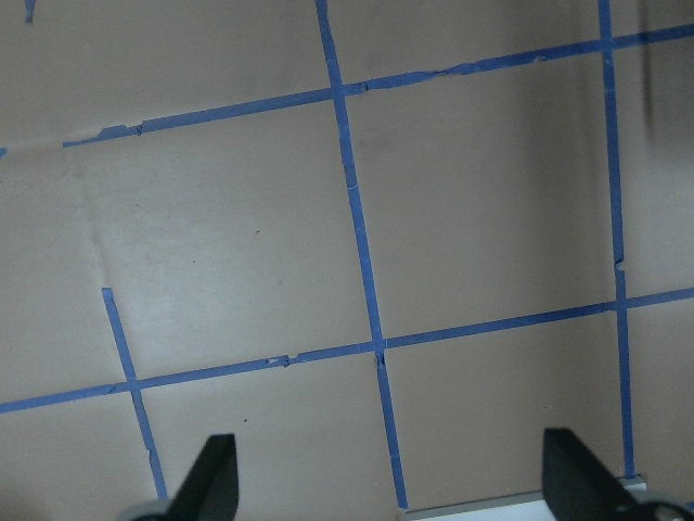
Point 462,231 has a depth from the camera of 471 millimetres.
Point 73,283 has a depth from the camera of 475 millimetres.
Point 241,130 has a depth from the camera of 448 millimetres.
